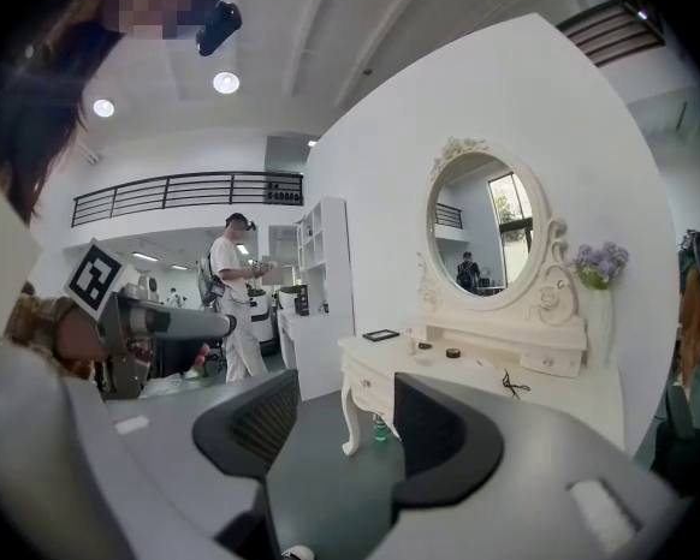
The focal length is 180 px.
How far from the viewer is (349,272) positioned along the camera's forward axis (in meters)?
1.742

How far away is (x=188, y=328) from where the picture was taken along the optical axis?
0.132 metres

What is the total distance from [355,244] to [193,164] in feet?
14.847

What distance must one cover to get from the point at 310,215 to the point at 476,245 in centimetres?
180.3

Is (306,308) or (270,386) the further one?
(306,308)

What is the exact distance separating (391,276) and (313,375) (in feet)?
3.702

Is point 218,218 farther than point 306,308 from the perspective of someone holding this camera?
Yes

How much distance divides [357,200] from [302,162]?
3.564 m

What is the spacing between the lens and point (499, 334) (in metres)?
0.452

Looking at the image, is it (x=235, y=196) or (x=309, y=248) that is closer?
(x=309, y=248)

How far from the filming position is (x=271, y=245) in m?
3.645

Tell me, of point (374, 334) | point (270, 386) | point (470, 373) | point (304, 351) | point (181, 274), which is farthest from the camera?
point (181, 274)

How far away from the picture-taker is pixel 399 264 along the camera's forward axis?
3.570ft

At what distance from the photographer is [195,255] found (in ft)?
10.524

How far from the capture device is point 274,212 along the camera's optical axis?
3.608 m

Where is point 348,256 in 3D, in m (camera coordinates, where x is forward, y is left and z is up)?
(1.747, 0.017, 0.229)

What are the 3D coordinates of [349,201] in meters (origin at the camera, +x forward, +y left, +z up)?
(1.683, 0.003, 0.766)

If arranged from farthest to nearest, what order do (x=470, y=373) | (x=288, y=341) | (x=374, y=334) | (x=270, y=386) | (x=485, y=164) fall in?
(x=288, y=341)
(x=374, y=334)
(x=485, y=164)
(x=470, y=373)
(x=270, y=386)

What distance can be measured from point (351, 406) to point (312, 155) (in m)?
3.889

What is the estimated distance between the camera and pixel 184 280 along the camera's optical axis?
9.802 feet

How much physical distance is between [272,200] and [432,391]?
14.515 ft

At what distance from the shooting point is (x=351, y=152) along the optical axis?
1.555m

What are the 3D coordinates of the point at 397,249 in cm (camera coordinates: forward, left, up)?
(109.9, -29.5, 19.1)
